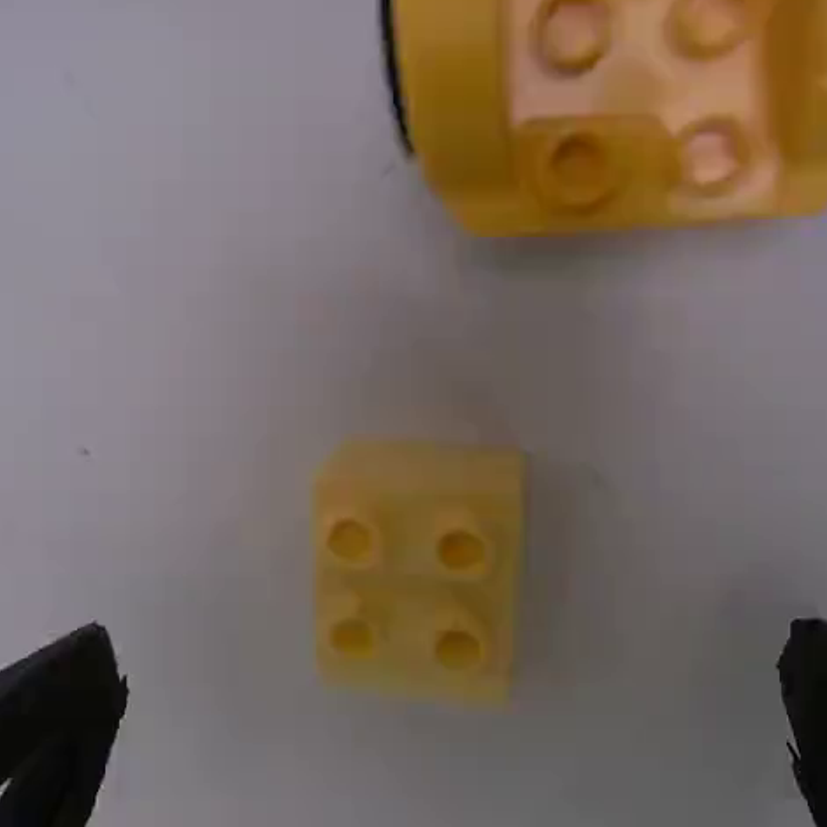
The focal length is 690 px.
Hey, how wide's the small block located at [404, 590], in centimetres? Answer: 3 centimetres, roughly.
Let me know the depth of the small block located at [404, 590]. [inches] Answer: Close to 4 inches.
